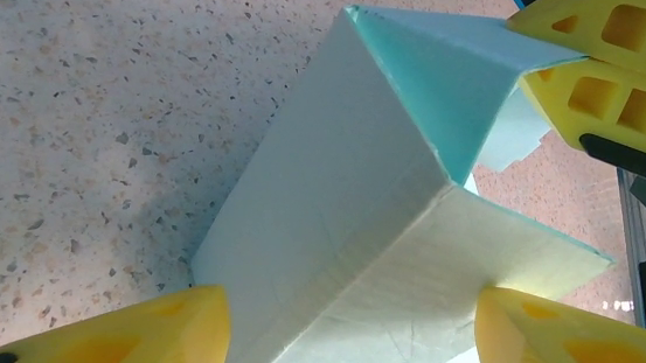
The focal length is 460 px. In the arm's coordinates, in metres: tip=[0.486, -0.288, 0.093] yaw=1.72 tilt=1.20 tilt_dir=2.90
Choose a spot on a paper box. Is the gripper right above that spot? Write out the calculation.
Paper box: pixel (358, 214)
Spot straight below the gripper: (351, 309)
Gap right in the picture ~ -0.012 m
Gap up in the picture ~ 0.013 m
Picture right, in the arm's axes = (cos(yaw), sin(yaw)) = (cos(1.72), sin(1.72)) = (-0.149, 0.989)
Picture up, in the arm's axes = (-sin(yaw), cos(yaw)) = (-0.989, -0.149)
Move = gap right * picture right + gap up * picture up = -0.012 * (-0.149, 0.989) + 0.013 * (-0.989, -0.149) = (-0.011, -0.014) m
Target = tip + move = (0.486, -0.288) + (-0.011, -0.014) = (0.475, -0.302) m
Length of the move = sqrt((-0.011)**2 + (-0.014)**2) = 0.018 m
Lined up (within 0.02 m)? 0.018 < 0.02, so yes
